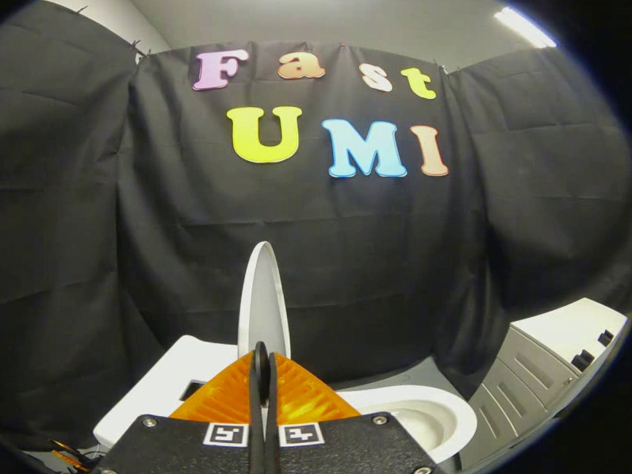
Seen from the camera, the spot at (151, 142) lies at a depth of 89.2 cm.
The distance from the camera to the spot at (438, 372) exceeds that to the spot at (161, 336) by 29.2 cm.
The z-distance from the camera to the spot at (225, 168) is 102.4 cm.
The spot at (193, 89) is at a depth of 97.6 cm.
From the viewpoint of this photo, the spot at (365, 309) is 114.4 cm away.
